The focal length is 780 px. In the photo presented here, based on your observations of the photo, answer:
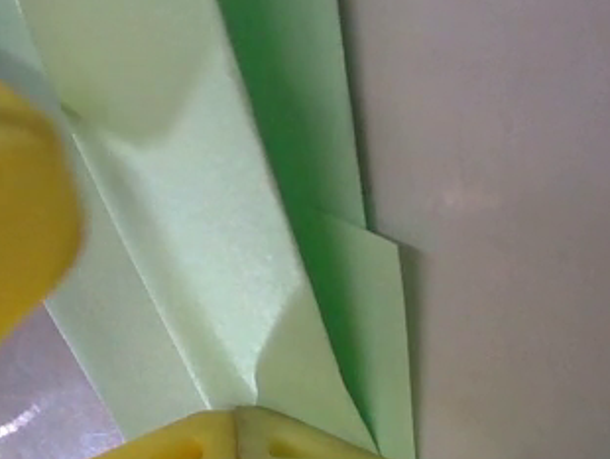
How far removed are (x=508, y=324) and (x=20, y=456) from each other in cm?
13.2

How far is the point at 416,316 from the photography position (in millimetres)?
70

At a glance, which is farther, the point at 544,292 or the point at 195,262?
the point at 195,262

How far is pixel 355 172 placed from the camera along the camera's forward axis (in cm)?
6.8

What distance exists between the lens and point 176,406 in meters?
0.107

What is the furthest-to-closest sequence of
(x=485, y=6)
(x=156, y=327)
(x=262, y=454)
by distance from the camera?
(x=156, y=327), (x=262, y=454), (x=485, y=6)

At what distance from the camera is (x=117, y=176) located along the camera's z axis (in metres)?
0.095

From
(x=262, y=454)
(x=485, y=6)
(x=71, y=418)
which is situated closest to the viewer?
(x=485, y=6)

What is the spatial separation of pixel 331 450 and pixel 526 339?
0.027 m

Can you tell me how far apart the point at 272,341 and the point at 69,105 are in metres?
0.041

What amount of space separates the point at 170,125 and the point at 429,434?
0.135 ft

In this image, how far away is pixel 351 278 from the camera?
0.240ft

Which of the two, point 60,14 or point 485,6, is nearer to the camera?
point 485,6

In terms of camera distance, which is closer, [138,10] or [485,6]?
[485,6]

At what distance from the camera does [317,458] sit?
0.264 ft

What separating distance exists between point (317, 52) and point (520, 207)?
0.021 m

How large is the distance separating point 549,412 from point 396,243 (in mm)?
18

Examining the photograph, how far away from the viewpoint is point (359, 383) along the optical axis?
7.8cm

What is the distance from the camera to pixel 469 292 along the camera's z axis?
2.57 inches

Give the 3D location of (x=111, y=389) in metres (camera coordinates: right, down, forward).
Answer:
(-0.030, 0.025, 0.119)

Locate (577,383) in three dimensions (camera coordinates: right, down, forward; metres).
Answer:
(0.020, 0.011, 0.061)

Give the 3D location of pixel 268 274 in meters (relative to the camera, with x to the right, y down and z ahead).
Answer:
(-0.004, 0.005, 0.081)

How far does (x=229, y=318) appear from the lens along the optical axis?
0.088 meters
